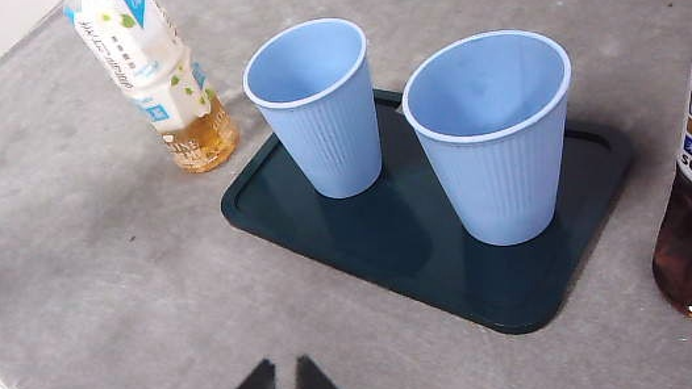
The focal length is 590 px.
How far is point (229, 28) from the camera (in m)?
0.664
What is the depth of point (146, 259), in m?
0.491
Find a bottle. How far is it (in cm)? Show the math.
Position in the image: (112, 8)
Opposite edges: (106, 68), (172, 22)
Size in the image = √((172 - 106)² + (68 - 22)²) = 80 px
Real size ≈ 5.9 cm
Depth = focal length × real size / size in the image = 590 × 5.9 / 80 = 43.5 cm
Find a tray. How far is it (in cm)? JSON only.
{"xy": [396, 234], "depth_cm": 40.7}
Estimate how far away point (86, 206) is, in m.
0.566
